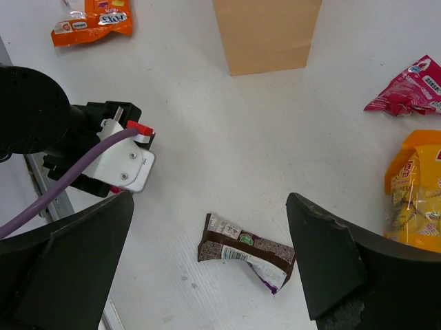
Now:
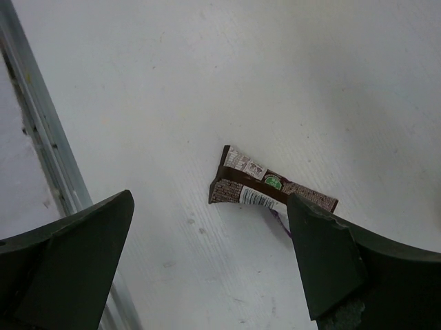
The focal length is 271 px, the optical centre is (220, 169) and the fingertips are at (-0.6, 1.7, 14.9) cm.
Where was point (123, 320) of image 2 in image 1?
out of view
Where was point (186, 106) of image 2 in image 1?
[175, 186]
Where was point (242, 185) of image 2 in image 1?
[222, 244]
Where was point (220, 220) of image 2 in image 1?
[208, 275]
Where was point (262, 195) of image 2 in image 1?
[238, 251]
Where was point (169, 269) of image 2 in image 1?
[168, 323]
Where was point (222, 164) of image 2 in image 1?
[206, 229]
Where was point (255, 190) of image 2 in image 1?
[232, 247]
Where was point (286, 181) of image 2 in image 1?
[256, 237]
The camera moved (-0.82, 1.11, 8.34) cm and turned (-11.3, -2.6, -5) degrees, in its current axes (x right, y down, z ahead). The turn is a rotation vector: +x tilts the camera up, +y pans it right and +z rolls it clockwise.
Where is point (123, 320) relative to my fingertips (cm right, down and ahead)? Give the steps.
Same point in image 1: out of view, so can't triangulate
Depth ≈ 29.3 cm
Right of the camera ≈ -10.6 cm
Down from the camera ≈ 16.7 cm
Offset = (right, down, depth) - fingertips = (-10.6, 16.7, 29.3) - (-0.6, 1.7, 14.9) = (-10.0, 15.0, 14.4) cm
Between the fingers? no
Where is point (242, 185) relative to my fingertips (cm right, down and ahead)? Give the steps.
Same point in image 1: (222, 244)
Lens distortion: small
Without the rotation = (222, 244) rotated by (11.3, 2.6, 5) degrees = (230, 189)
Disparity in x = 230 - 242 = -12 px
Pixels from centre = 230 - 220 = 10 px
Depth = (focal length × move right - pixels from centre × move ahead) / disparity = (271 × (-0.82) - 10 × 8.34) / (-12) = (-222.22 - 83.4) / (-12) = -305.62 / (-12) = 25.5 cm
Right of the camera = (x - centre x) × depth / focal length = (242 - 220) × 25.5 / 271 = 2.1 cm
Down from the camera = (y - centre y) × depth / focal length = (185 - 169) × 25.5 / 271 = 1.5 cm
Offset = (right, down, depth) - fingertips = (2.1, 1.5, 25.5) - (-0.6, 1.7, 14.9) = (2.7, -0.2, 10.6) cm
Between the fingers? no
